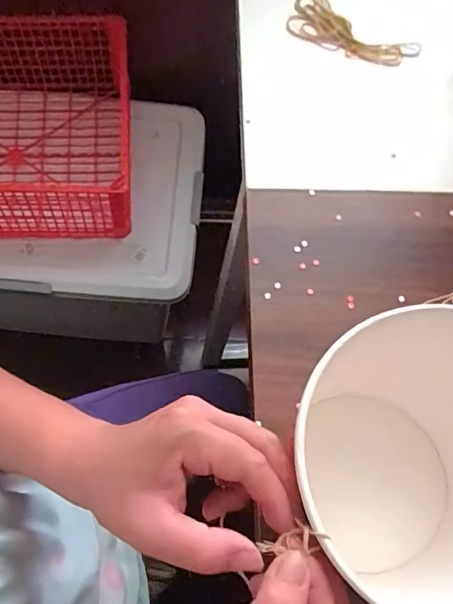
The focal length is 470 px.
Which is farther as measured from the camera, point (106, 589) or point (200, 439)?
point (106, 589)

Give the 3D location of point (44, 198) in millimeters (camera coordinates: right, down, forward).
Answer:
(-318, -166, 814)

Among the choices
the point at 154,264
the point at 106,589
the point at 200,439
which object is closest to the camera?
the point at 200,439

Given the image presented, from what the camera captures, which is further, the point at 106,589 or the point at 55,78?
the point at 55,78

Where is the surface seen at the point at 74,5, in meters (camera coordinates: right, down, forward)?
(-0.270, -0.484, 0.878)

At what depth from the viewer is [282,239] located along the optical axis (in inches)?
17.43

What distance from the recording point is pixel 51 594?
0.326 m

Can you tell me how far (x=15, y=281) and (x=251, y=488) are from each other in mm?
741

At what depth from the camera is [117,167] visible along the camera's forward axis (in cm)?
98.4

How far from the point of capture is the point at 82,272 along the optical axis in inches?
34.15

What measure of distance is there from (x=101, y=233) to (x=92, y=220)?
0.033 meters

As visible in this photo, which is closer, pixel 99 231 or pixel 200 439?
pixel 200 439

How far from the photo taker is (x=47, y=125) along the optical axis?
98.9 centimetres

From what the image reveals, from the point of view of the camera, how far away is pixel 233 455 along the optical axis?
8.53 inches

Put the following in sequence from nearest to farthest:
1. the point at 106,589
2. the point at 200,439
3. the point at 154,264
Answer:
1. the point at 200,439
2. the point at 106,589
3. the point at 154,264

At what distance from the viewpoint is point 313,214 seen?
461 millimetres

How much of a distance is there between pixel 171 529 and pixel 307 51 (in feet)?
1.741

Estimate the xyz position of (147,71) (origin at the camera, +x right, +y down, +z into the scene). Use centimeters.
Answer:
(-17.6, -45.4, 106.3)

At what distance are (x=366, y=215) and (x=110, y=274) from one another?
53.6 cm

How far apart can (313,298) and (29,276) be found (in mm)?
604

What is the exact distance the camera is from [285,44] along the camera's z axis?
0.576 meters

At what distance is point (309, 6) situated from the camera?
0.584 metres

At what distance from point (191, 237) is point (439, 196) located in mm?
510
